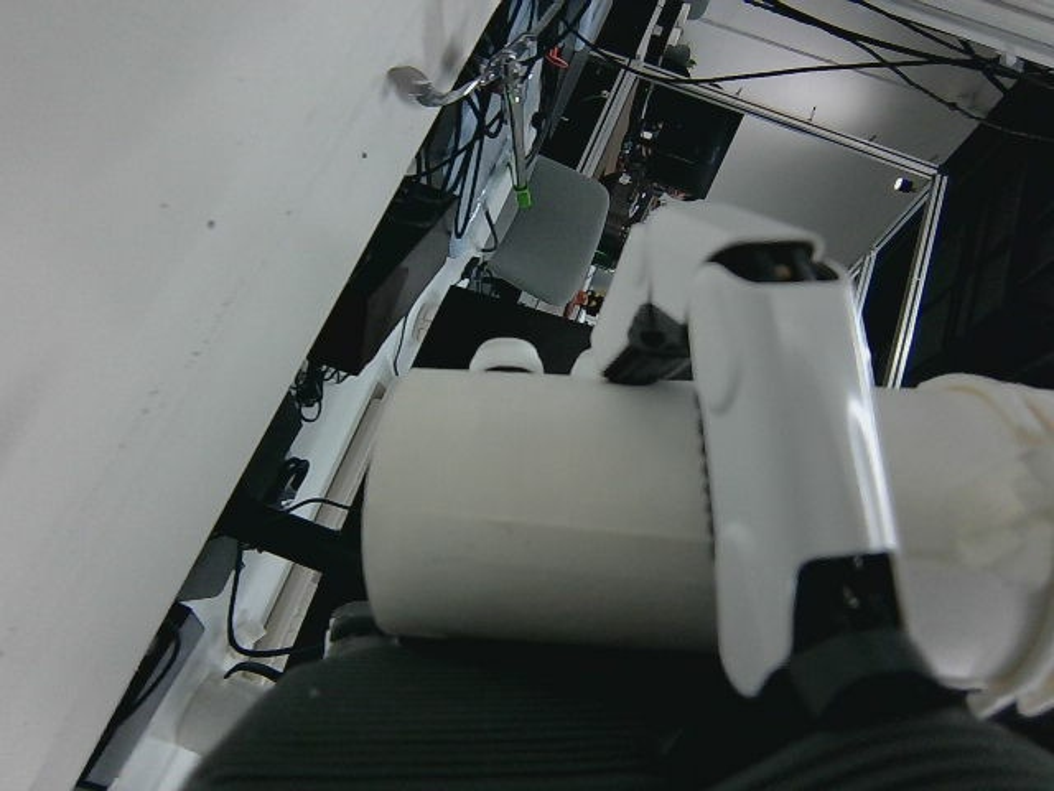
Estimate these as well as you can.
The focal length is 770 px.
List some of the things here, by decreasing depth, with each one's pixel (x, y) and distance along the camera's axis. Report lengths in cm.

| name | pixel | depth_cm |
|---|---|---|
| gray chair | [547, 249] | 206.6 |
| metal clamp | [506, 65] | 57.1 |

